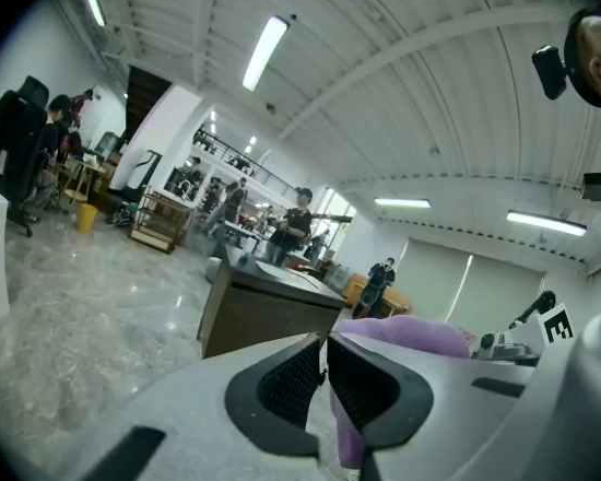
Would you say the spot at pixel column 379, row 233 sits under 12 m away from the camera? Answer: Yes.
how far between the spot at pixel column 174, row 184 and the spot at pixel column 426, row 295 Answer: 6.16 m.
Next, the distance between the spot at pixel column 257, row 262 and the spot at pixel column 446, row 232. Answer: 4.45 m.
